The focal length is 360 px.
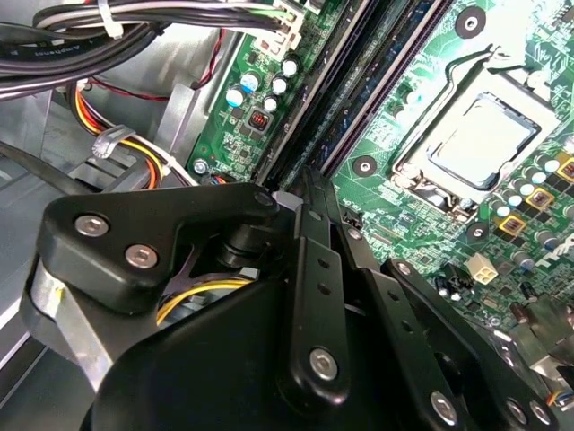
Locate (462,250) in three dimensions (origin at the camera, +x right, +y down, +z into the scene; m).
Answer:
(0.101, 0.022, 0.202)

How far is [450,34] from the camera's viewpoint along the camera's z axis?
147 millimetres

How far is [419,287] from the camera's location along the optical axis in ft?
0.37

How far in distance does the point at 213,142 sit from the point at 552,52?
155mm

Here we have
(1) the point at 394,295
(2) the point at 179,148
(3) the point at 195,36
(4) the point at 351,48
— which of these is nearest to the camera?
(1) the point at 394,295

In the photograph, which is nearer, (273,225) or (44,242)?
(44,242)

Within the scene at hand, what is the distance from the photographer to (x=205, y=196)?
10.0 centimetres

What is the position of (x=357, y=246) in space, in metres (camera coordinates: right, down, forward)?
(0.024, 0.011, 0.120)

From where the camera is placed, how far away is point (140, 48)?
0.12m

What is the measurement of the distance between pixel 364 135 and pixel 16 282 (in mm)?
147

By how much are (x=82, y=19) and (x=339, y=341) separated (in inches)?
4.40

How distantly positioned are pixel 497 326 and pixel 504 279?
3.9 centimetres

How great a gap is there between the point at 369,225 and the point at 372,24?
0.330 feet

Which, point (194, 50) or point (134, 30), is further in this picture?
point (194, 50)

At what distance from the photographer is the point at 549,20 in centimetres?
14.2

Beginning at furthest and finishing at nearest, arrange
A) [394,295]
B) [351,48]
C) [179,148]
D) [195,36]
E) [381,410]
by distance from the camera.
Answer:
[179,148] > [195,36] > [351,48] > [394,295] > [381,410]

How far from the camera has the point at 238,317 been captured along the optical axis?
7.2cm

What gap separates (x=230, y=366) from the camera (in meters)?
0.06

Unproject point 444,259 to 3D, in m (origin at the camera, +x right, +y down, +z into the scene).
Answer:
(0.092, 0.027, 0.206)

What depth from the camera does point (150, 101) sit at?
18.5 centimetres

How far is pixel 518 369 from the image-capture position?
217mm

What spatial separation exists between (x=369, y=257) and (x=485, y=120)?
0.09 m

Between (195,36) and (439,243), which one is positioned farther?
(439,243)
